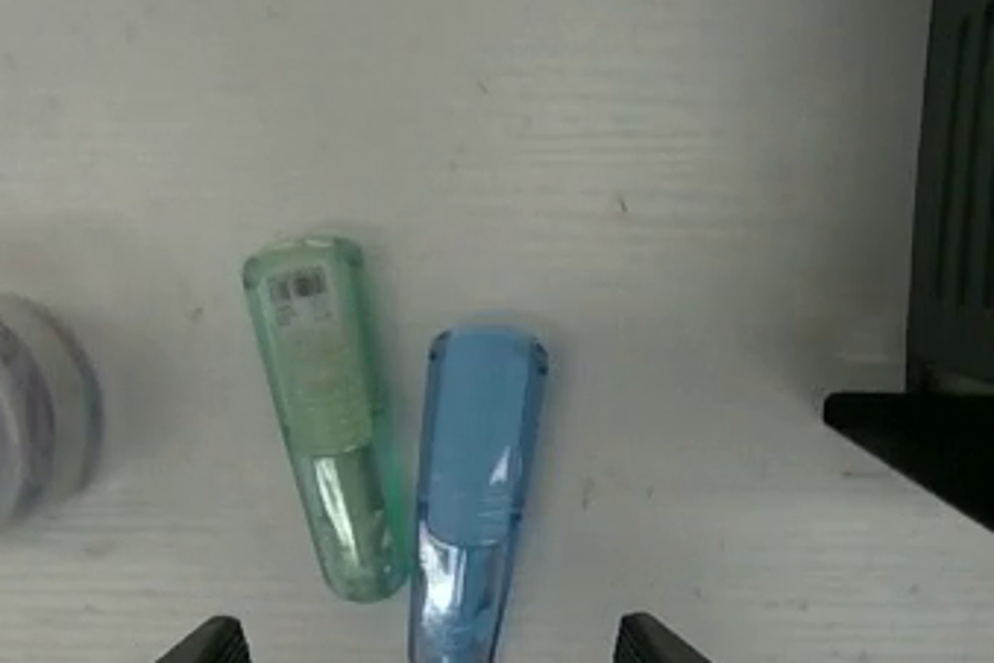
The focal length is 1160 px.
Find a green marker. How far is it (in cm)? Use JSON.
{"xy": [306, 288], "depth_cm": 25.8}
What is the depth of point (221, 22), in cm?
26.1
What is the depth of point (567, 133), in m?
0.258
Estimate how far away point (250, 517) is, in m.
0.281
